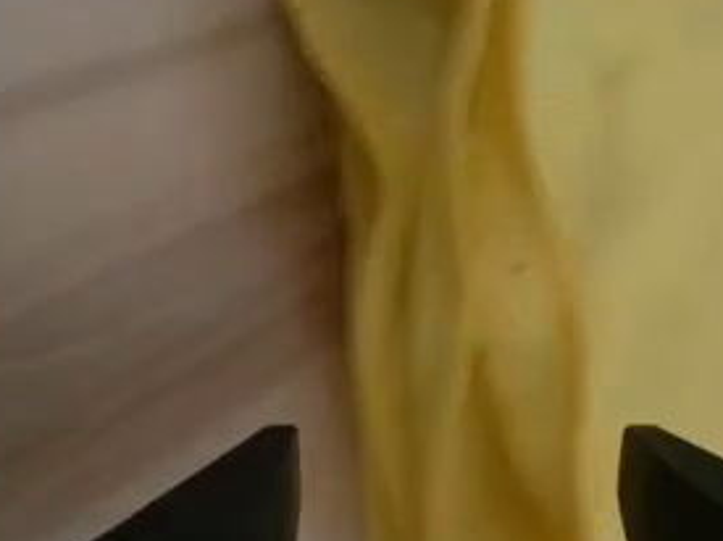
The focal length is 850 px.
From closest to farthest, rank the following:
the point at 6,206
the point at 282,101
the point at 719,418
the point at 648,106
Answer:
the point at 6,206, the point at 282,101, the point at 648,106, the point at 719,418

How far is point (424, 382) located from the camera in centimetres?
13.0

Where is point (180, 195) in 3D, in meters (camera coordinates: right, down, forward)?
(-0.024, -0.010, 0.116)

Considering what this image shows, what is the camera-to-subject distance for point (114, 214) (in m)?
0.110

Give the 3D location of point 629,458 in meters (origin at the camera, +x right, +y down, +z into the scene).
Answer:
(0.032, 0.023, 0.100)

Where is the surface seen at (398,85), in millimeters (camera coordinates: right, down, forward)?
(5, -27, 125)

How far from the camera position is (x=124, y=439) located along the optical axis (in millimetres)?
114

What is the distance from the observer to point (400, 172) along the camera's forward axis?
0.126m

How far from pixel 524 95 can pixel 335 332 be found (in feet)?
0.152

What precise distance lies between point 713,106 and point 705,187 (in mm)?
17

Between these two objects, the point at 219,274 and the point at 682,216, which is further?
the point at 682,216

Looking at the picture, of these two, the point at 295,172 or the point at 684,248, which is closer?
the point at 295,172

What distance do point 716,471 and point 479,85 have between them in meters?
0.065

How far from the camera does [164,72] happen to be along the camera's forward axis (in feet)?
0.370

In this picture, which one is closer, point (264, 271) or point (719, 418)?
point (264, 271)

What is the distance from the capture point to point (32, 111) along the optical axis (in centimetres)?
10.2

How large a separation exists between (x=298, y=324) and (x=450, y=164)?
33 millimetres

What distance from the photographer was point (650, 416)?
0.177 metres

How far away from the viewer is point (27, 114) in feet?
0.335

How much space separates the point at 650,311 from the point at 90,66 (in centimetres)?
11.9

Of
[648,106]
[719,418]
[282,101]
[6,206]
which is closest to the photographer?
[6,206]

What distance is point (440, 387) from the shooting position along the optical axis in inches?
5.05
